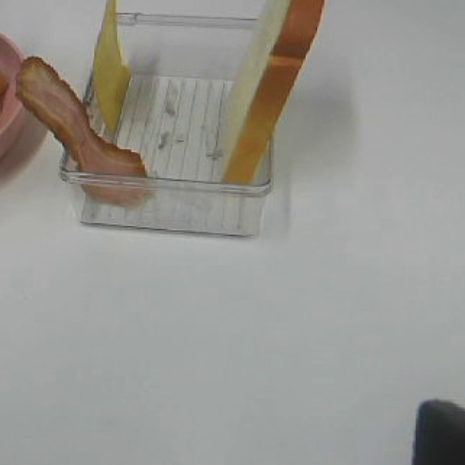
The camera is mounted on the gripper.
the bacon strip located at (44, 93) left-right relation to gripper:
left
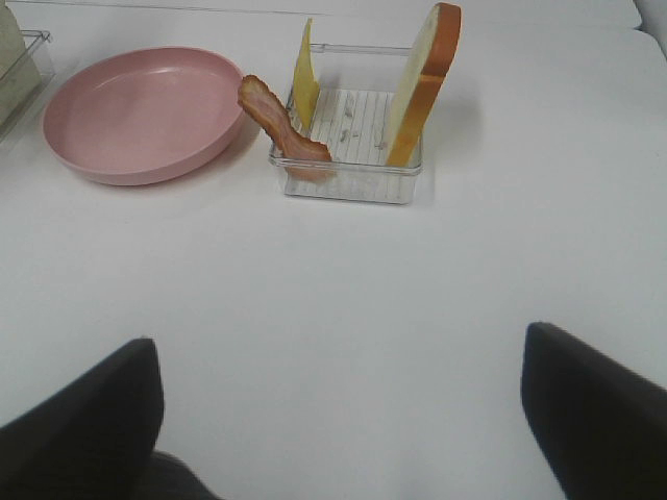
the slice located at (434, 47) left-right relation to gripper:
right
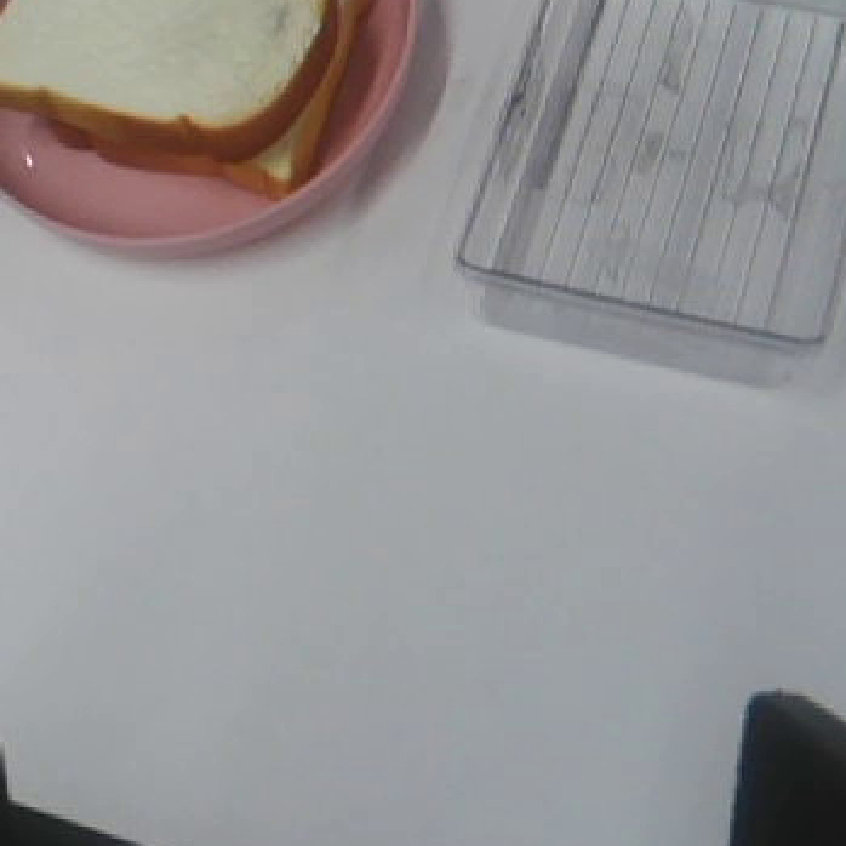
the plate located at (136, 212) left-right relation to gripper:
left
